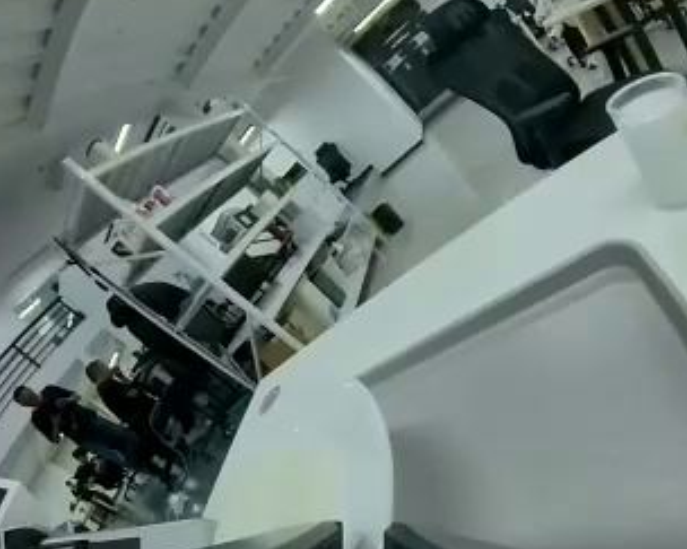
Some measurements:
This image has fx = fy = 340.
| point column 123, row 500 z-depth | 3845 mm. |
| the small white cup at column 656, row 134 z-depth | 147 mm. |
| point column 324, row 220 z-depth | 2557 mm. |
